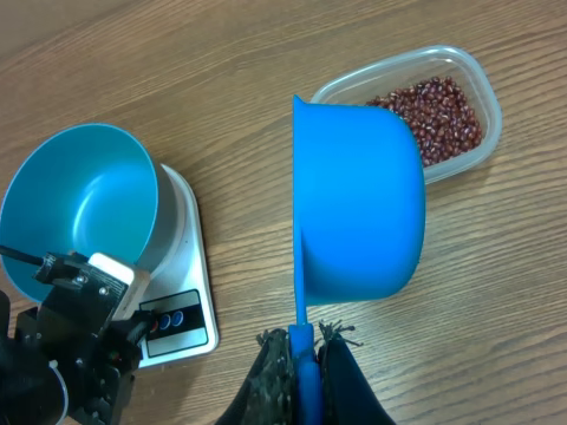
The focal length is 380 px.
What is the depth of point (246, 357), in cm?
37.8
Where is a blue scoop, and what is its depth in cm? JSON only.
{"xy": [358, 167], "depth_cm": 10.5}
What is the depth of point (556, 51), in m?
0.39
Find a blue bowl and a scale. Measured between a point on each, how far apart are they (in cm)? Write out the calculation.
Blue bowl: pixel (90, 201), depth ≈ 41.3 cm
Scale: pixel (182, 338), depth ≈ 37.9 cm
Offset across the image ≈ 17.7 cm
Depth offset = 41.3 − 37.9 = 3.4 cm
Straight-line distance = √(offset across the image² + depth offset²) = √(17.7² + 3.4²) = 18.0 cm
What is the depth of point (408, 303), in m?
0.36
